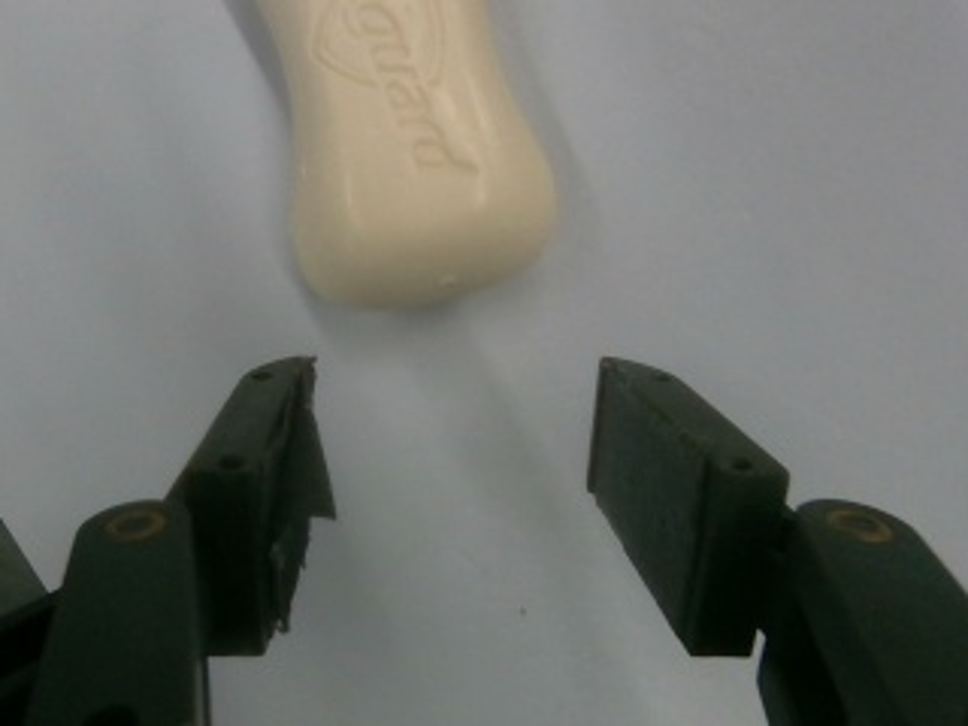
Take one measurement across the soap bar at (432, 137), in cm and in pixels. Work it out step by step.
Real span ≈ 4.4 cm
Edges: (295, 160), (528, 122)
Apparent span = √((528 - 295)² + (160 - 122)²) = 236 px
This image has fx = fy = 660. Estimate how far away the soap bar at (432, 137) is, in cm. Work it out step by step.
Distance from the camera = focal length × real span / apparent span = 660 × 4.4 / 236 = 12.3 cm
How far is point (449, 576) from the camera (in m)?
0.16
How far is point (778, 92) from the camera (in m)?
0.14
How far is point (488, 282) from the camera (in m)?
0.13
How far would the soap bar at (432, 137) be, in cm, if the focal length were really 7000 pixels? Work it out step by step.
Distance from the camera = focal length × real span / apparent span = 7000 × 4.4 / 236 = 130.5 cm
